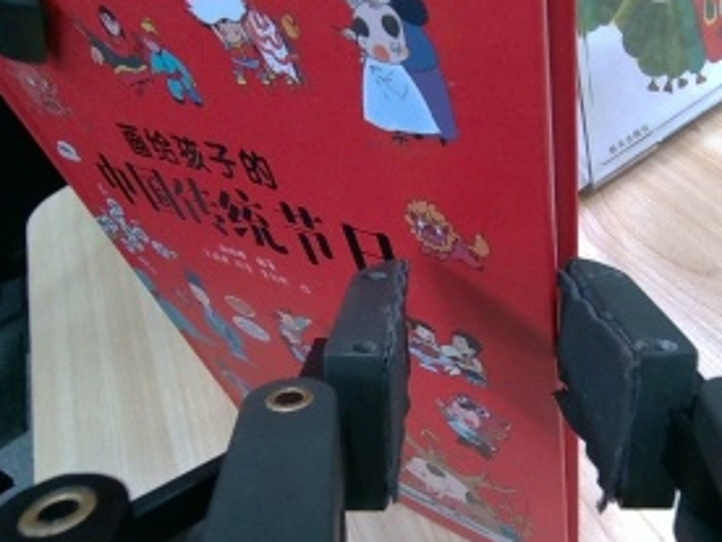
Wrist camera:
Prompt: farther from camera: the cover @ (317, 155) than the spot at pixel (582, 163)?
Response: No

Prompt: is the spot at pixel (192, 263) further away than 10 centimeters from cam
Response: Yes

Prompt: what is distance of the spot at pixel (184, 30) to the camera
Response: 10.3 centimeters

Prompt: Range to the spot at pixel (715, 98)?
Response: 28.5 centimeters

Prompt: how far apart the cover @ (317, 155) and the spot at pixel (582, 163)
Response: 21.7 centimeters

